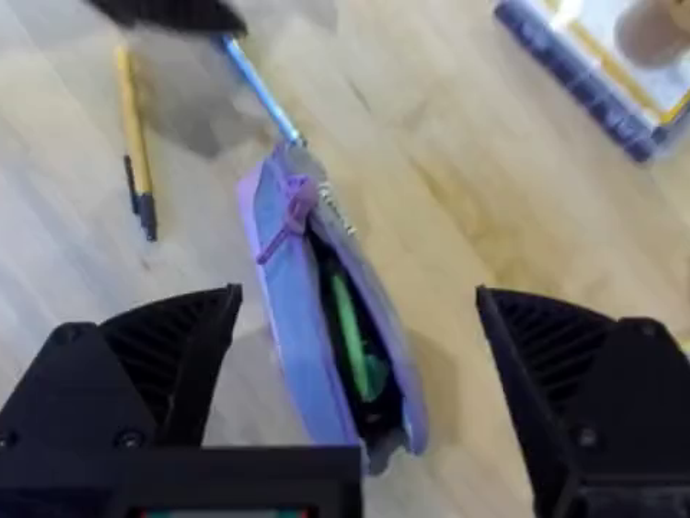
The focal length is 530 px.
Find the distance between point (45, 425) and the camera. 11.3 centimetres
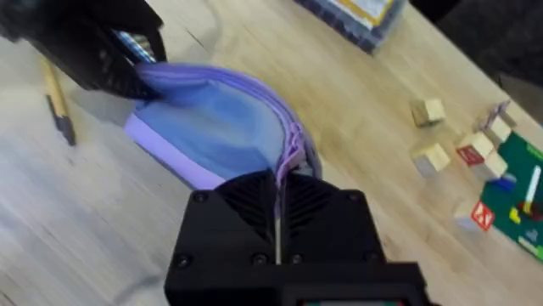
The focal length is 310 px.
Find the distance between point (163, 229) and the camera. 34.4 centimetres
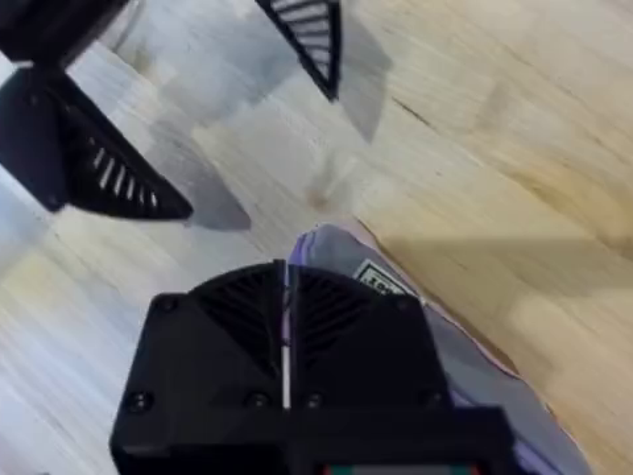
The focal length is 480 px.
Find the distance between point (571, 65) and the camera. 30.9 centimetres
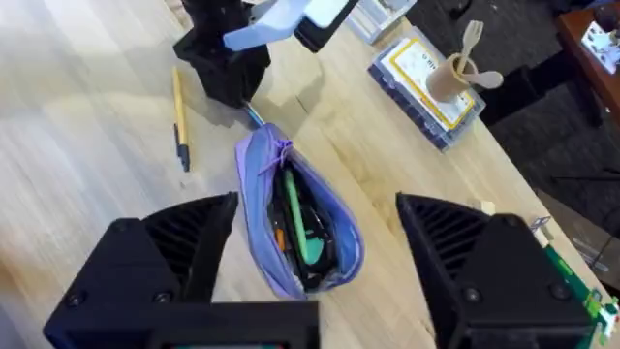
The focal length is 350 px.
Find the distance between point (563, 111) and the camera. 244.0 centimetres
